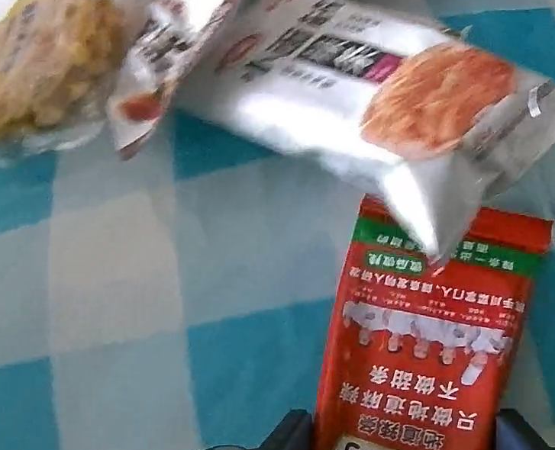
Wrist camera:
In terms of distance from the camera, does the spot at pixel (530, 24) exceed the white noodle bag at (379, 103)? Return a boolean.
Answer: True
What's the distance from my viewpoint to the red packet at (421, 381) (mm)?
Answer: 134 mm.
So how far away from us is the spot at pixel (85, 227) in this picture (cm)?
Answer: 21.2 cm.
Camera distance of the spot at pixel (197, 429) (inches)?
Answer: 6.7 in.
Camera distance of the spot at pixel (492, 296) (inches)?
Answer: 5.4 in.
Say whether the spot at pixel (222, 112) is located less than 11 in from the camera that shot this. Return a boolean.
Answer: True
